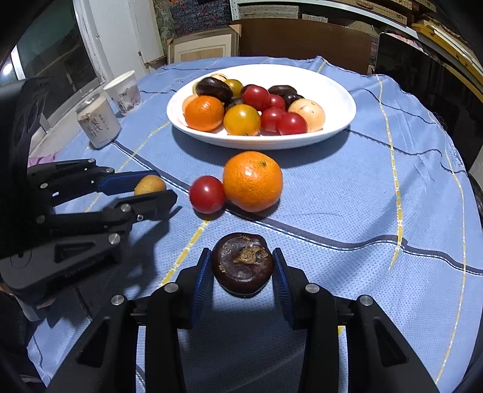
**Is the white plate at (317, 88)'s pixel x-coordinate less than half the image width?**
no

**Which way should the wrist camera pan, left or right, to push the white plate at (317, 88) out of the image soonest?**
left

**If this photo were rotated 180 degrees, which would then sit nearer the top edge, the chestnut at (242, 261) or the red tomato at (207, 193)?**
the chestnut

